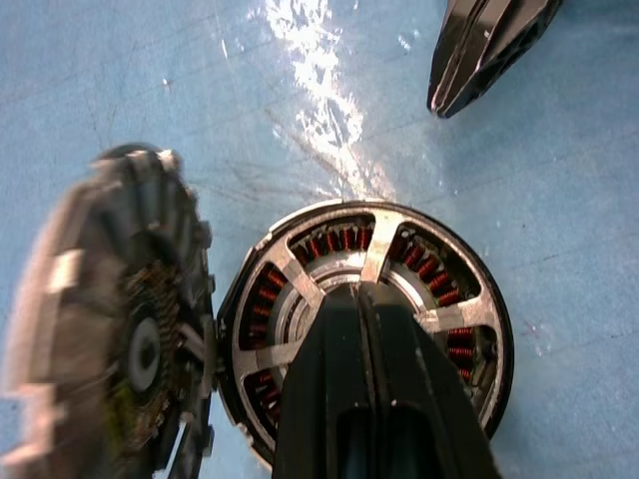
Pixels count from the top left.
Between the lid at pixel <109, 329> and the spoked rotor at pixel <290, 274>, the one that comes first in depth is the lid.
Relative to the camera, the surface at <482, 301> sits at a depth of 0.099 meters.
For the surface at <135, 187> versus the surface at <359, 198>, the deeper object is the surface at <359, 198>.
